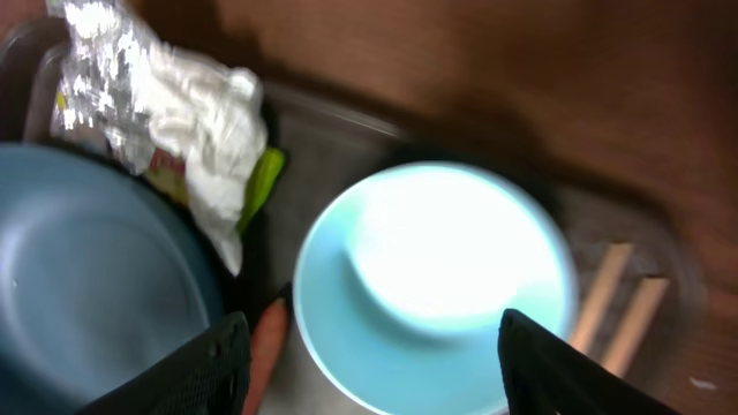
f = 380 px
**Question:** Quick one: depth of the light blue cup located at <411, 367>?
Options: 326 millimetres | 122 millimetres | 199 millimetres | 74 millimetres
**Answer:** 199 millimetres

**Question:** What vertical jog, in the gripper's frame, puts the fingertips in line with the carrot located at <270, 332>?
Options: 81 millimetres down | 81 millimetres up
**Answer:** 81 millimetres down

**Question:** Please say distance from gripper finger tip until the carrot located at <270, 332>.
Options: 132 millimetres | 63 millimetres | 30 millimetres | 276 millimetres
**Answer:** 132 millimetres

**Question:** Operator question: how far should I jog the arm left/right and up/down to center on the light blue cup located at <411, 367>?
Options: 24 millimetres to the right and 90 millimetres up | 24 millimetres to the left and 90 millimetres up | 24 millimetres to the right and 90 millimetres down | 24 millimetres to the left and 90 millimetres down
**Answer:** 24 millimetres to the right and 90 millimetres down

